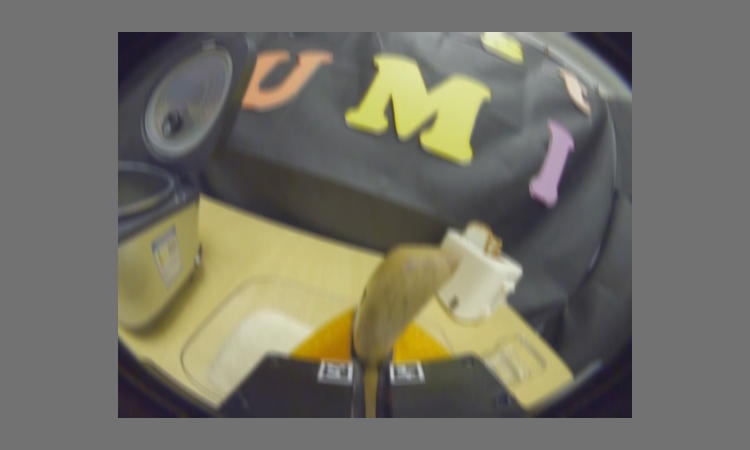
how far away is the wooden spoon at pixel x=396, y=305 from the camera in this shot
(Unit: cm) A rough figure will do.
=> 8 cm or so.
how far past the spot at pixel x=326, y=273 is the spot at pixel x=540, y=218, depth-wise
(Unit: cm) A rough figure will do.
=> The gap is 14 cm.
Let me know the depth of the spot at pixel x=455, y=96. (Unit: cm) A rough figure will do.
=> 45 cm, roughly.
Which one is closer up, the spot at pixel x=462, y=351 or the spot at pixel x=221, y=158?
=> Closer: the spot at pixel x=462, y=351
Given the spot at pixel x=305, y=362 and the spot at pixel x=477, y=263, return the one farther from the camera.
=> The spot at pixel x=477, y=263 is the farther one.
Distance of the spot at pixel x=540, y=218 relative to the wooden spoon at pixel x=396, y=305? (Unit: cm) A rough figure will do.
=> Around 71 cm.
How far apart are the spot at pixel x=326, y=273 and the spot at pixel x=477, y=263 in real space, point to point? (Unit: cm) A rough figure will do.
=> ~30 cm
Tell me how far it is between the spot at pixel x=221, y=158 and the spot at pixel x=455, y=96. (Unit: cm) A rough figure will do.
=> It comes to 73 cm.
